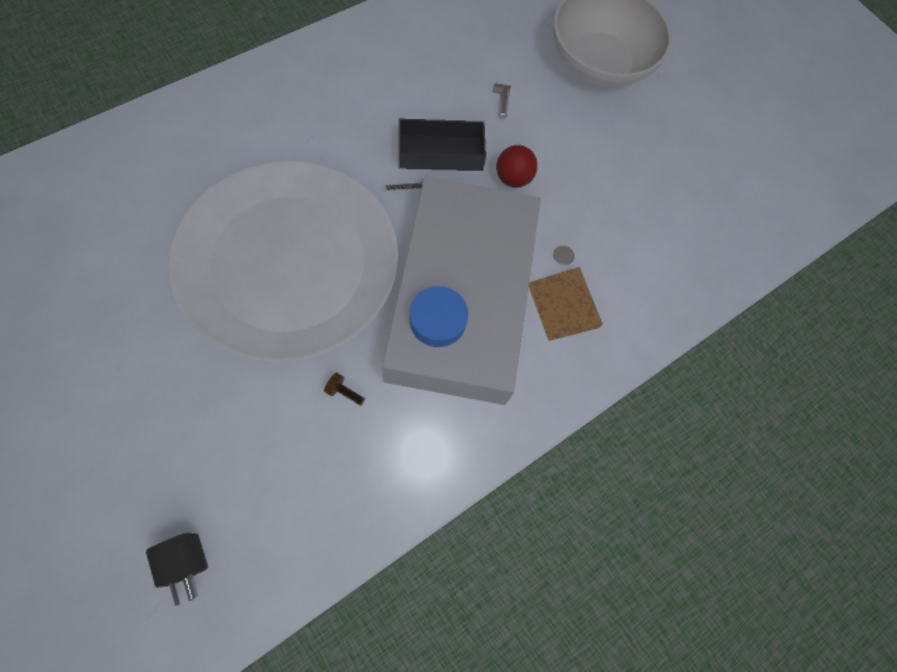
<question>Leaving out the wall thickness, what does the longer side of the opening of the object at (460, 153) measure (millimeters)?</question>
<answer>79 millimetres</answer>
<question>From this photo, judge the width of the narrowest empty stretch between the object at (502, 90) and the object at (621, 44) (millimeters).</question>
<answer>57 millimetres</answer>
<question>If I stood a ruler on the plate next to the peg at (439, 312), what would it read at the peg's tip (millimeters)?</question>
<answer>16 millimetres</answer>
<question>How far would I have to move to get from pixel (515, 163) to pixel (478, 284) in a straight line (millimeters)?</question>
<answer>133 millimetres</answer>
